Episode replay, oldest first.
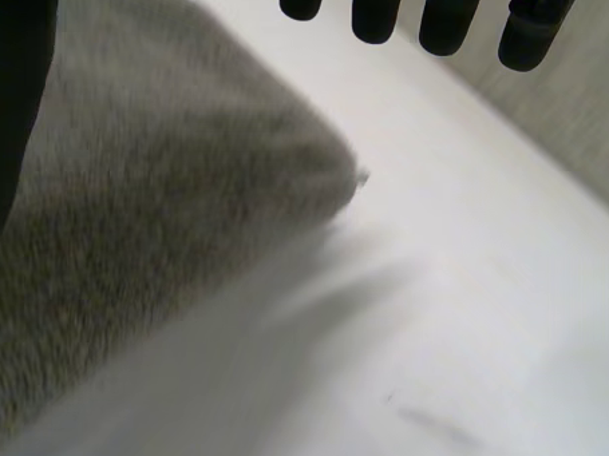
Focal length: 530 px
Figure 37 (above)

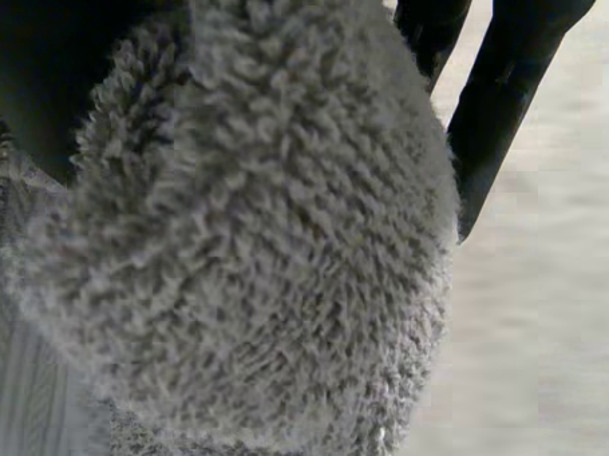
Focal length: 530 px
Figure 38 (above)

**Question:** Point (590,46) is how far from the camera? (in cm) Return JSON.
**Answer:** {"result_cm": 63.2}

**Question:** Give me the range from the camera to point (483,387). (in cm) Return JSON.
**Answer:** {"result_cm": 53.9}

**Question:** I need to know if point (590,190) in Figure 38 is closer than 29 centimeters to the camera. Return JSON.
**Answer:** {"result": false}

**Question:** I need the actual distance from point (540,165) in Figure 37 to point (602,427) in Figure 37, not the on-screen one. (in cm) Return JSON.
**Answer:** {"result_cm": 37.9}

